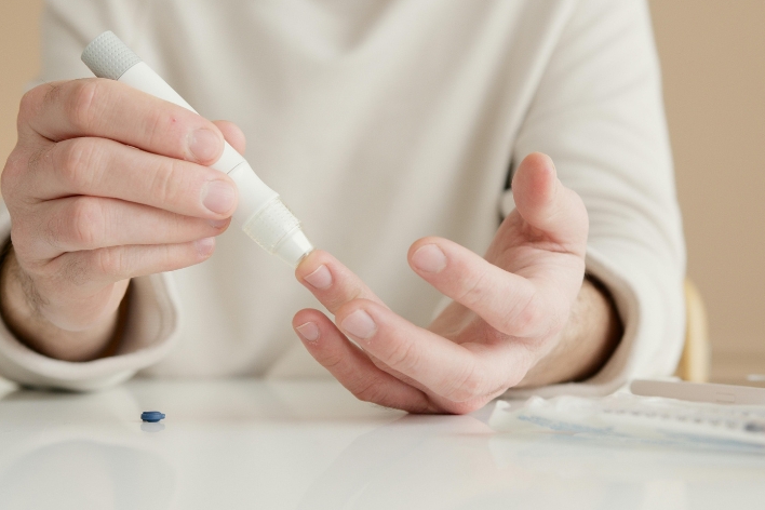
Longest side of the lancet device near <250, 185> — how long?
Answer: 99 millimeters
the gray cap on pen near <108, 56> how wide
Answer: 15 millimeters
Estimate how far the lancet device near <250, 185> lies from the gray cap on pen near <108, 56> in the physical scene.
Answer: 62 millimeters
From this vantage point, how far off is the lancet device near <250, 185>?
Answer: 424 millimeters
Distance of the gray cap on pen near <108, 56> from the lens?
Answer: 421 millimeters
